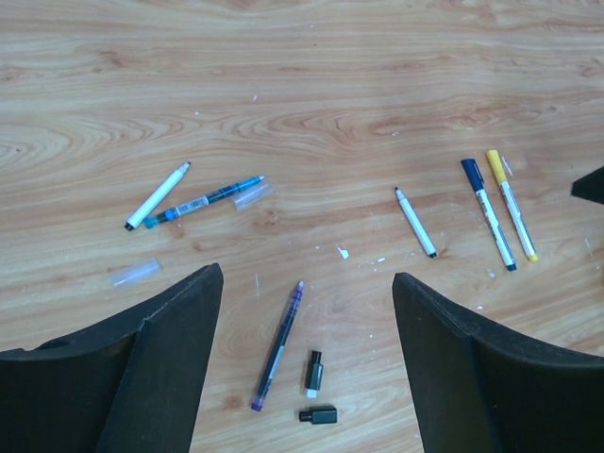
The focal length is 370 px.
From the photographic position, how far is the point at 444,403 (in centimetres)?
9.1

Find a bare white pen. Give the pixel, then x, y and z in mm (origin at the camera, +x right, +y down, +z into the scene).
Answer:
(415,222), at (117, -8, 401)

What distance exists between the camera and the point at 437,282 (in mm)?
398

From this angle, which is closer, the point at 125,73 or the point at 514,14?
the point at 125,73

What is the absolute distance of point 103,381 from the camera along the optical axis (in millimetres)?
67

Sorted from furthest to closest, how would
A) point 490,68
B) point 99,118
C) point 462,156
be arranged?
point 490,68, point 462,156, point 99,118

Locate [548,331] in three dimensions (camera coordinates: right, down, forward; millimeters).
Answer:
(277, 117, 419)

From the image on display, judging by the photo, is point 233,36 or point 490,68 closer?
point 233,36

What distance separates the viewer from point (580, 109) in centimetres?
52.3

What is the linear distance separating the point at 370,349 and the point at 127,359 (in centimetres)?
31.6

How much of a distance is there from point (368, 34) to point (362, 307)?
1.096ft

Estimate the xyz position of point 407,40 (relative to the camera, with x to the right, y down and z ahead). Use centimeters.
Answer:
(12.8, -24.5, 47.2)

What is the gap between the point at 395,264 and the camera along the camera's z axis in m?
0.391

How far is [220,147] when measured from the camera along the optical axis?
1.224 feet

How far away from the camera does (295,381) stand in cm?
33.7

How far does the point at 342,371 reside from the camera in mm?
350

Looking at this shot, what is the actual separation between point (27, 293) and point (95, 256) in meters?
0.058

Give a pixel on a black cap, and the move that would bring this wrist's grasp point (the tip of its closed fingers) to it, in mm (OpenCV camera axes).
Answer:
[318,413], offset (10, 144, 175)

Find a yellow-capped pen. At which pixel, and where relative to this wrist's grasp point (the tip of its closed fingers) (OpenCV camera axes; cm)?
[511,203], offset (24.5, -5.0, 28.9)

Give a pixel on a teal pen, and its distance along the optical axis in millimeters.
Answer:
(203, 198), 348 millimeters

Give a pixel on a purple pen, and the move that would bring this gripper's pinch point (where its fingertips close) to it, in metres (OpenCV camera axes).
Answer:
(278,344), offset (-0.025, 0.086, 0.184)

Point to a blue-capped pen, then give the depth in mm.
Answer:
(489,214), 427 mm

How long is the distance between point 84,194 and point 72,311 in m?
0.103
